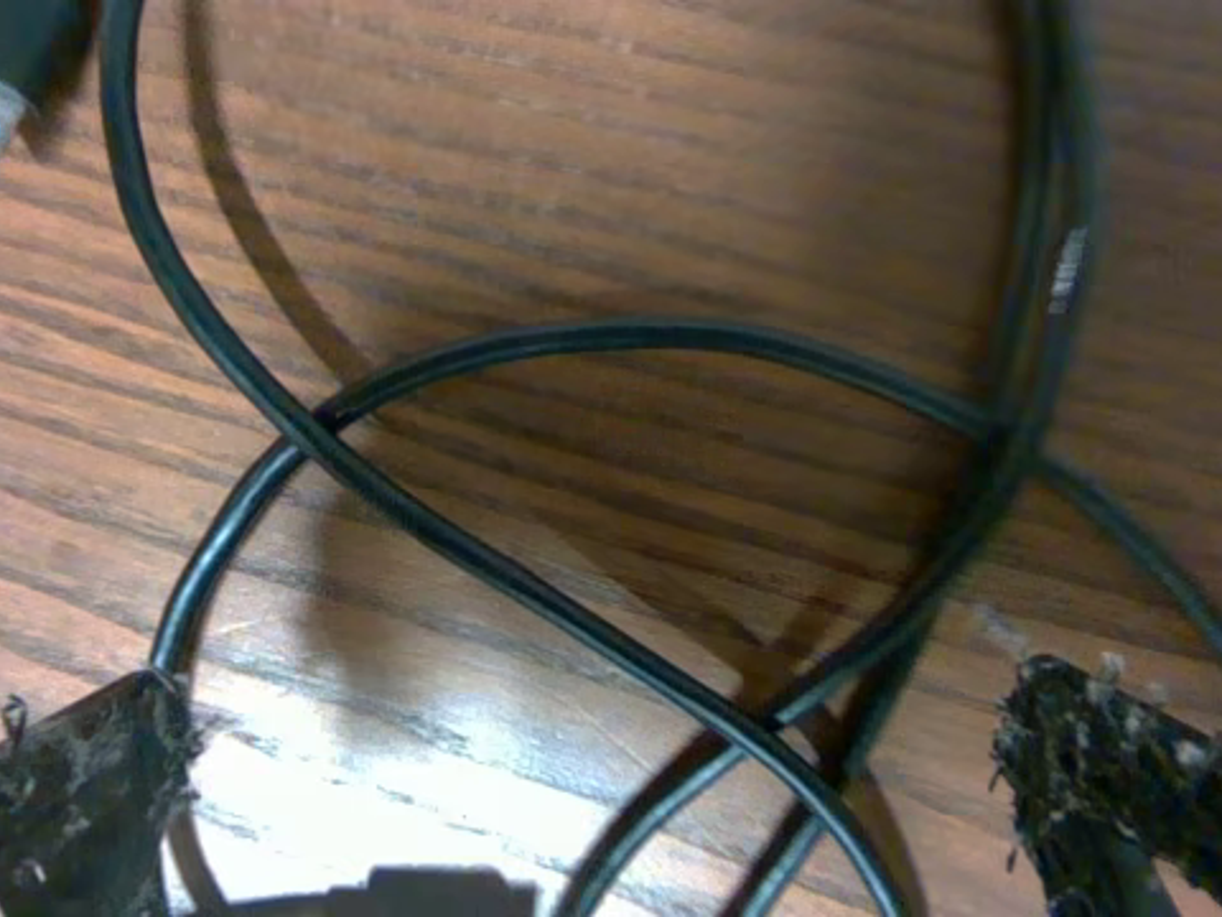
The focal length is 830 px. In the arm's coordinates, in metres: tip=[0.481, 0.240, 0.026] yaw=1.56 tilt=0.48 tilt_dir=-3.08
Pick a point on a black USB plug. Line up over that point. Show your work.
Black USB plug: pixel (1, 49)
Where the gripper would land: (580, 692)
Offset right in the picture ≈ -0.085 m
Offset up in the picture ≈ 0.095 m
Picture right, in the arm's axes = (cos(yaw), sin(yaw)) = (cos(1.56), sin(1.56)) = (0.011, 1.000)
Picture up, in the arm's axes = (-sin(yaw), cos(yaw)) = (-1.000, 0.011)
Move = offset right × picture right + offset up × picture up = -0.085 × (0.011, 1.000) + 0.095 × (-1.000, 0.011) = (-0.096, -0.084) m
New position = tip + move = (0.481, 0.240) + (-0.096, -0.084) = (0.385, 0.156) m
Length of the move = √((-0.096)² + (-0.084)²) = 0.128 m
Lined up before moving (within 0.02 m)? 0.128 ≥ 0.02, so no
